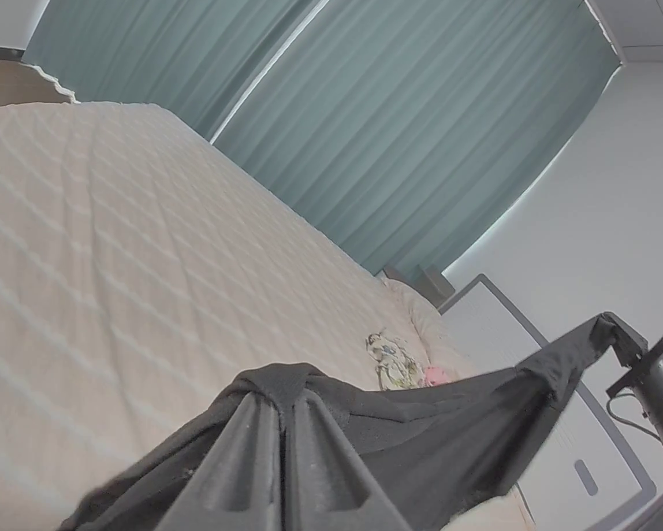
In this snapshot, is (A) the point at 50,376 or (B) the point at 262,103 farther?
(B) the point at 262,103

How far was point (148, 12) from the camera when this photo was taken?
3.824 ft

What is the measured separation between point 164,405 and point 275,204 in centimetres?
112.2

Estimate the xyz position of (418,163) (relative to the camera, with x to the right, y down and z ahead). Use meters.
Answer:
(0.558, -0.625, 1.797)

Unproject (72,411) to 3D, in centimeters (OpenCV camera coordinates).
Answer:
(-27.0, 16.7, 23.2)

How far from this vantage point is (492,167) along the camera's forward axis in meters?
1.858

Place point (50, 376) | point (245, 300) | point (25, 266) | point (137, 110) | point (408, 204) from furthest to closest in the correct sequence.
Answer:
point (408, 204)
point (137, 110)
point (245, 300)
point (25, 266)
point (50, 376)

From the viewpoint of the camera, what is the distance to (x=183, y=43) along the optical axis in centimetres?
130.0

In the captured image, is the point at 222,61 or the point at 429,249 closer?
the point at 222,61

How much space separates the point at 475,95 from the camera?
1.621m

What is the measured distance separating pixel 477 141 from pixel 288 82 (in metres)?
1.236

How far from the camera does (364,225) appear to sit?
77.23 inches

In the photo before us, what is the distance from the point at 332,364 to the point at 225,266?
1.161 feet

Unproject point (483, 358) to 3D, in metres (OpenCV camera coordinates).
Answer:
(0.794, 0.485, 1.482)

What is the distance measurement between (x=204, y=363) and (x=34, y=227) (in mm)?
347

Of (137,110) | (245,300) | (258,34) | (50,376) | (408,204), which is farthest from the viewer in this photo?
(408,204)

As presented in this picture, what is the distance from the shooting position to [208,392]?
15.84 inches

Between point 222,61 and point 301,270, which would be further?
point 222,61

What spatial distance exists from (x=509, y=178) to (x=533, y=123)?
415mm

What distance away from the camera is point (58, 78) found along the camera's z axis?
4.007 ft

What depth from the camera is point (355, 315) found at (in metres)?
1.070

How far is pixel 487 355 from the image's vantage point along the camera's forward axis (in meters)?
1.475

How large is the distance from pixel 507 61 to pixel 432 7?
58.9cm
